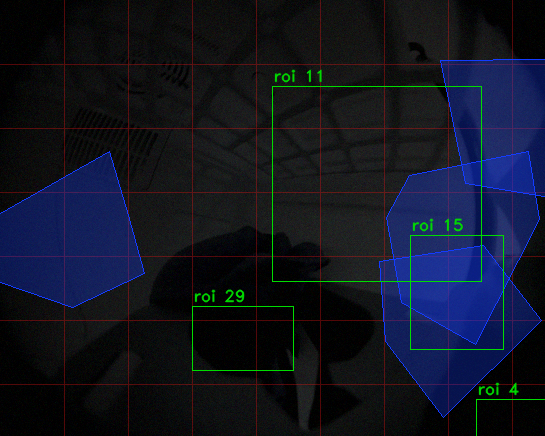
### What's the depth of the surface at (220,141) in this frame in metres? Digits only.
0.088

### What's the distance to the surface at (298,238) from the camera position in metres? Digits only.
0.101

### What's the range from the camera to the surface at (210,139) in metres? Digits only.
0.084

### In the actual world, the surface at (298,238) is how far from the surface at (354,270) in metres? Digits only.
0.047

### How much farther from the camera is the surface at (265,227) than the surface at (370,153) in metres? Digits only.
0.047

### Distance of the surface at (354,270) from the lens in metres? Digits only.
0.072

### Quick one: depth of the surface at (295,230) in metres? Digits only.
0.104

